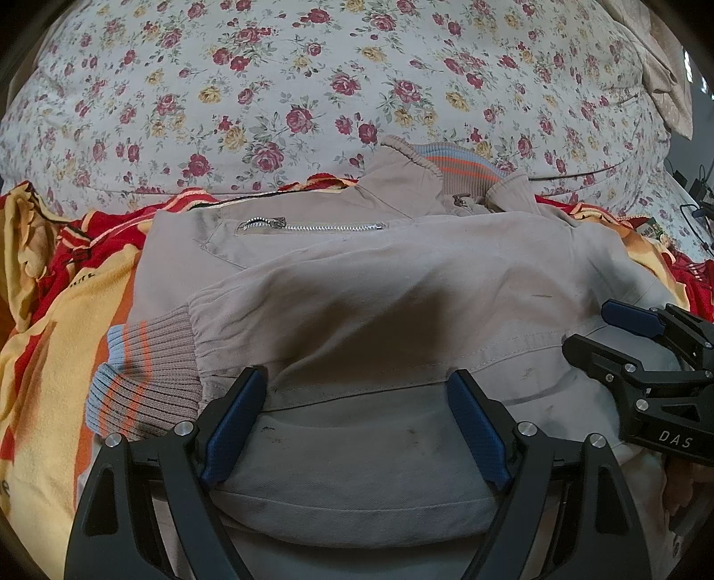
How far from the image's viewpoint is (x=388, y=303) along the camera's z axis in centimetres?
10.8

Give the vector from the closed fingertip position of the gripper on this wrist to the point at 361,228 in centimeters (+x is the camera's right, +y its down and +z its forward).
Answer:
(0.3, -8.4, 5.4)

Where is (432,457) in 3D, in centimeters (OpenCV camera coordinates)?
(2.7, 5.7, 8.4)

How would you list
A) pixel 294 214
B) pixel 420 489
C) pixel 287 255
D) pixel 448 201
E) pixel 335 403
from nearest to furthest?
pixel 420 489
pixel 335 403
pixel 287 255
pixel 294 214
pixel 448 201

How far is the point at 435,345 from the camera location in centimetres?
11.3

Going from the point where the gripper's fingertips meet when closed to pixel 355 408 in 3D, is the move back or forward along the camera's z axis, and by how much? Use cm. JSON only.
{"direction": "back", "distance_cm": 2.9}

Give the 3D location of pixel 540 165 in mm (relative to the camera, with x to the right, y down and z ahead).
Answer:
(228, -167, 257)

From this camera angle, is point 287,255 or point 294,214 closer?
point 287,255

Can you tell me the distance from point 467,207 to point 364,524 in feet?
0.789

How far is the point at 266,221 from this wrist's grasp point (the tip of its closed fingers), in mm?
121

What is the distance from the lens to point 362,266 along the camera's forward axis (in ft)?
0.373

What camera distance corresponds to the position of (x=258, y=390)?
97mm

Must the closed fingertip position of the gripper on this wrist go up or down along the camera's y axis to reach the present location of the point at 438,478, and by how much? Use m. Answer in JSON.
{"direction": "down", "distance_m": 0.027}

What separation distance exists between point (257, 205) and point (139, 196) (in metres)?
0.174

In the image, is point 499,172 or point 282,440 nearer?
point 282,440

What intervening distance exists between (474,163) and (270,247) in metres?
0.216

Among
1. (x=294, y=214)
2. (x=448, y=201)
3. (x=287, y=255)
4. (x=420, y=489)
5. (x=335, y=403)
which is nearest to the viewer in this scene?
(x=420, y=489)

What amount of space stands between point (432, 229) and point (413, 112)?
7.00 inches

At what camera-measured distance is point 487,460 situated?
6.5 centimetres

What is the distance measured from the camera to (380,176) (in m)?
0.215

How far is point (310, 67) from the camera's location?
0.200m

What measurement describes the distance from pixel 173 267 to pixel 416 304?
130mm

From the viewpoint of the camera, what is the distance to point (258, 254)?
153mm

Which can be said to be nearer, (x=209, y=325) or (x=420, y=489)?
(x=420, y=489)

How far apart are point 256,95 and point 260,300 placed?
0.745ft

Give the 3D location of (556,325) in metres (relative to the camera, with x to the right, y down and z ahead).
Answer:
(0.114, 0.015, 0.127)

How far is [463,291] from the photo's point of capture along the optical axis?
0.371ft
